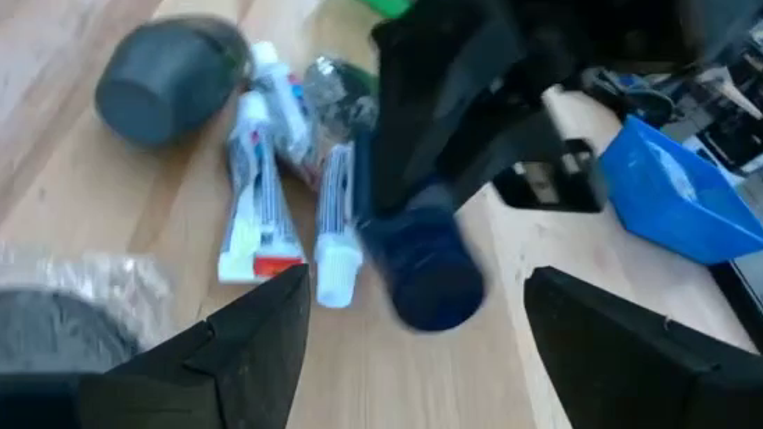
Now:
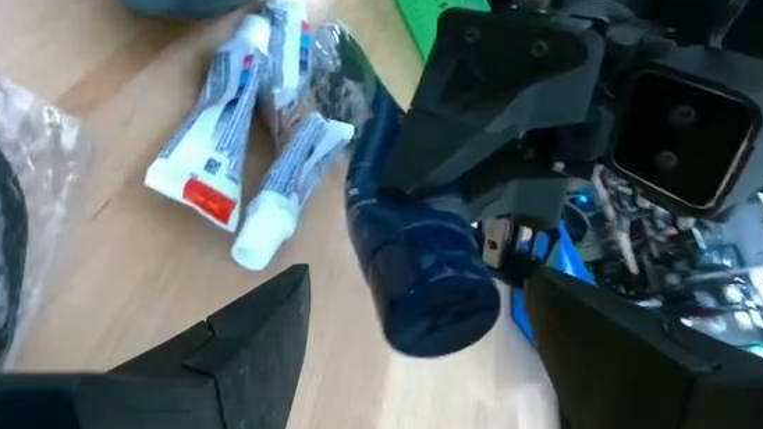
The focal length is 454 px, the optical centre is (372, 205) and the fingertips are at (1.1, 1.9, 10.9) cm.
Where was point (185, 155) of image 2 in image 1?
[242, 241]
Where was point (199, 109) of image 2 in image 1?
[236, 197]
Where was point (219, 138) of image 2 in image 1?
[261, 212]
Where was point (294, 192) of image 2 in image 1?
[346, 225]
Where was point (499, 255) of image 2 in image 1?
[552, 191]
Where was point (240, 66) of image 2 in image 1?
[251, 144]
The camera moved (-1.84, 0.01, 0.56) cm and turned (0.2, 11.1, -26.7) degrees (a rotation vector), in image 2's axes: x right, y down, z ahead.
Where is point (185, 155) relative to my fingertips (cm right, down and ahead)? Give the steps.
Same point in image 1: (242, 241)
Lens distortion: small
Corrected for the turn = (242, 241) rotated by (-0.2, -11.1, 26.7) degrees = (140, 157)
Parallax in x = 140 − 185 = -45 px
Pixels from centre = 140 − 372 = -232 px
Depth = (focal length × move right − pixels from centre × move ahead) / parallax = (454 × (-1.84) − (-232) × 0.56) / (-45) = (-835.36 − (-129.92)) / (-45) = -705.44 / (-45) = 15.7 cm
Right of the camera = (x − centre x) × depth / focal length = (185 − 372) × 15.7 / 454 = -6.5 cm
Down from the camera = (y − centre y) × depth / focal length = (155 − 205) × 15.7 / 454 = -1.7 cm
From the fingertips = (right, down, depth) − fingertips = (-6.5, -1.7, 15.7) − (1.1, 1.9, 10.9) = (-7.6, -3.6, 4.8) cm
Between the fingers? no
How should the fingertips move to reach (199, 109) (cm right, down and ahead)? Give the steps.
Same point in image 1: (236, 197)
Lens distortion: small
Corrected for the turn = (236, 197) rotated by (-0.2, -11.1, 26.7) degrees = (156, 112)
Parallax in x = 156 − 199 = -43 px
Pixels from centre = 156 − 372 = -216 px
Depth = (focal length × move right − pixels from centre × move ahead) / parallax = (454 × (-1.84) − (-216) × 0.56) / (-43) = (-835.36 − (-120.96)) / (-43) = -714.4 / (-43) = 16.6 cm
Right of the camera = (x − centre x) × depth / focal length = (199 − 372) × 16.6 / 454 = -6.3 cm
Down from the camera = (y − centre y) × depth / focal length = (109 − 205) × 16.6 / 454 = -3.5 cm
From the fingertips = (right, down, depth) − fingertips = (-6.3, -3.5, 16.6) − (1.1, 1.9, 10.9) = (-7.4, -5.4, 5.7) cm
Between the fingers? no
